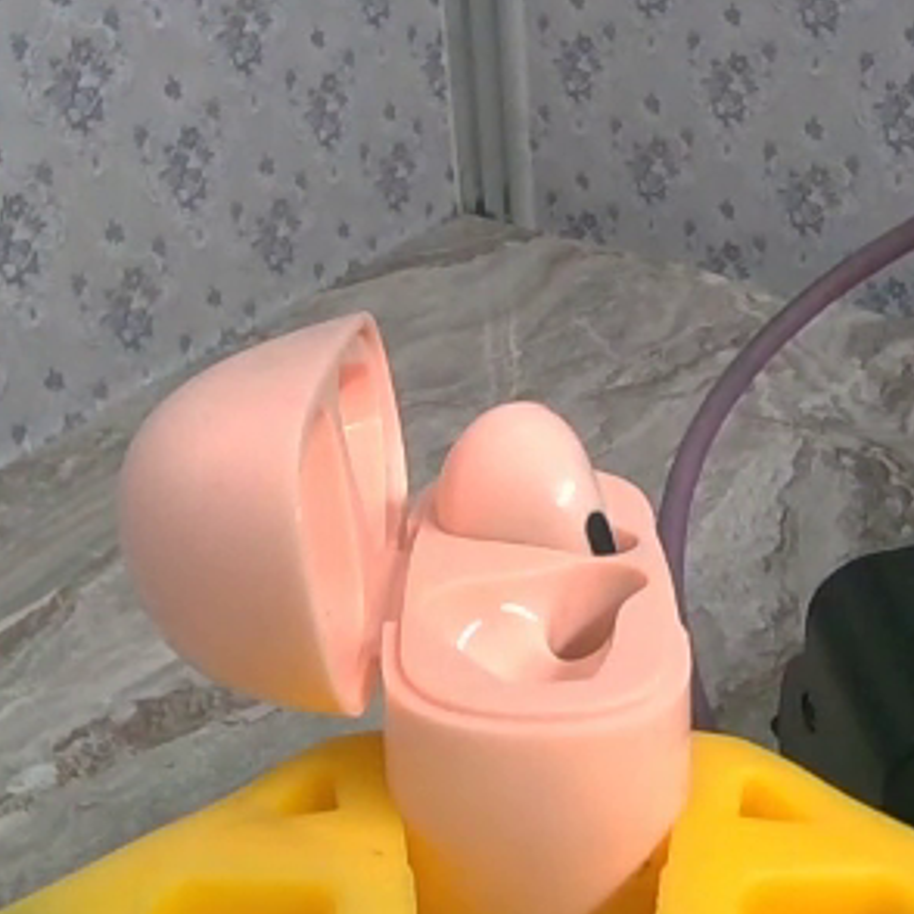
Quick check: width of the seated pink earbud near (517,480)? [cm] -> Somewhere near 1.2 centimetres.
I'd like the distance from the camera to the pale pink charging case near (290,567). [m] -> It's about 0.070 metres away.
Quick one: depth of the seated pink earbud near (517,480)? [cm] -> I'd say 9.5 centimetres.
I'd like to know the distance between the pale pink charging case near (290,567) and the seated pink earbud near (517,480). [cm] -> I get 2.8 centimetres.
